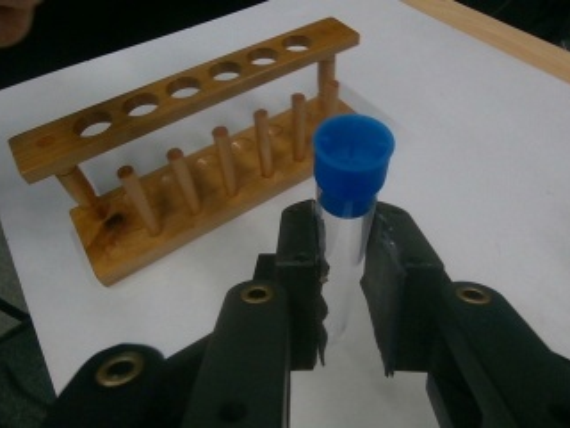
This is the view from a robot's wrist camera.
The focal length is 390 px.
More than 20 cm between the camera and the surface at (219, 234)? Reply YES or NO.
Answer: YES
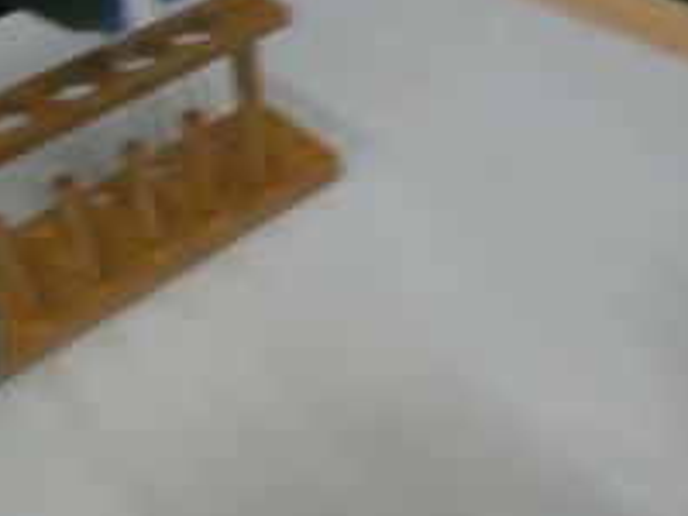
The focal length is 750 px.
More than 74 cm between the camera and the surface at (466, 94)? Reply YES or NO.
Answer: NO
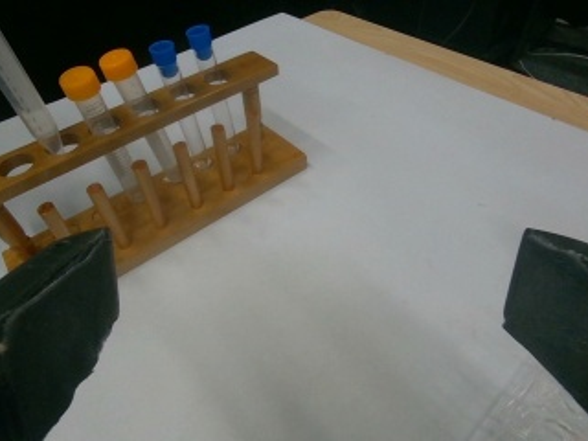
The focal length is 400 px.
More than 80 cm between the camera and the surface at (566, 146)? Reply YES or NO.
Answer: NO
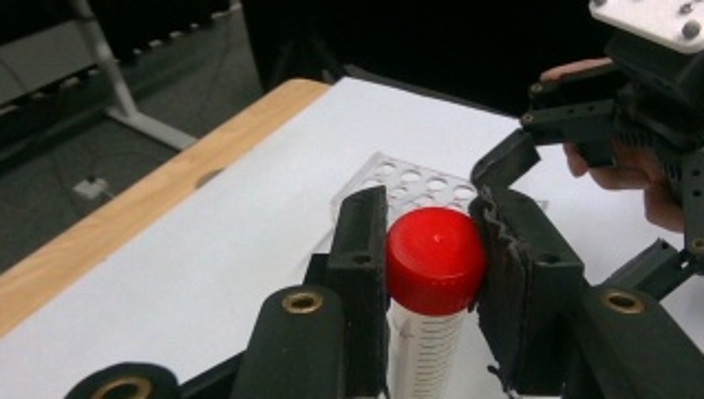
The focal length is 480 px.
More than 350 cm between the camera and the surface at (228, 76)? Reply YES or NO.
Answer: NO
